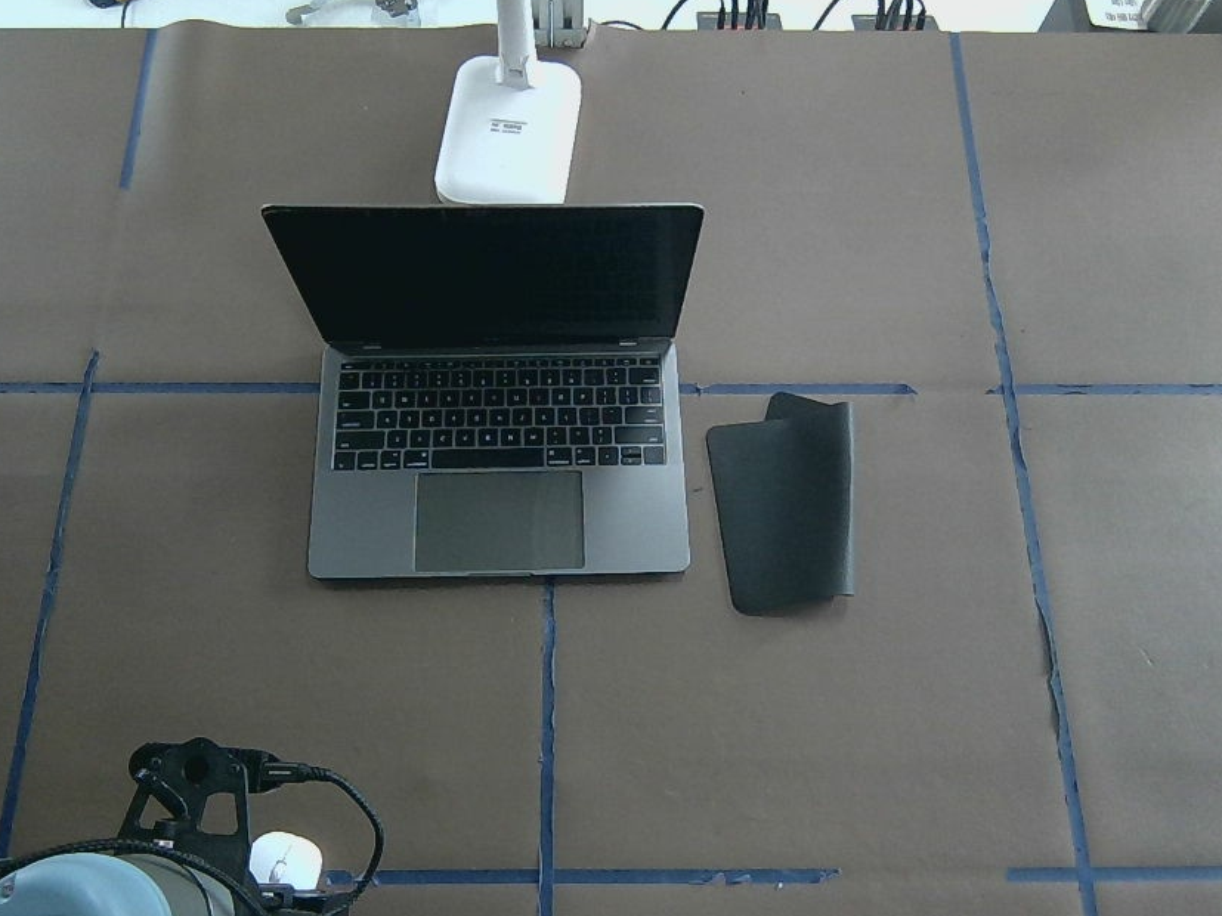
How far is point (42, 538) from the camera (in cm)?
84.8
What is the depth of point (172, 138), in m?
0.980
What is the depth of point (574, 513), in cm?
85.0
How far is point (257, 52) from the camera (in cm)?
102.6
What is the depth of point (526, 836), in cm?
76.5
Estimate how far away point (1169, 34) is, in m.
1.042
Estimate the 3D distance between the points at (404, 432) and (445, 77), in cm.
38.8
